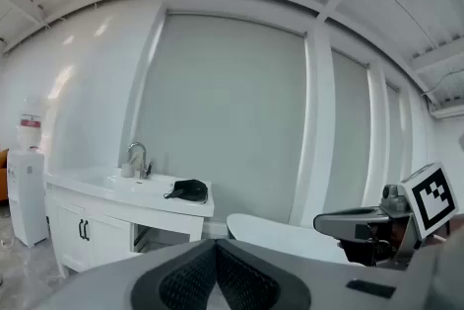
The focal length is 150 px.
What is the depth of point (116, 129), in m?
1.077
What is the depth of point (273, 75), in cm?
126.5
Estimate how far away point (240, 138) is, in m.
1.269
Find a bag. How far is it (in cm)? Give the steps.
Location: (186, 190)
Edge pixels: (172, 191), (207, 191)
Size in pixels = 207 - 172 = 35 px
True size ≈ 19.0 cm
Distance from the camera = focal length × true size / size in pixels = 150 × 19.0 / 35 = 81.4 cm
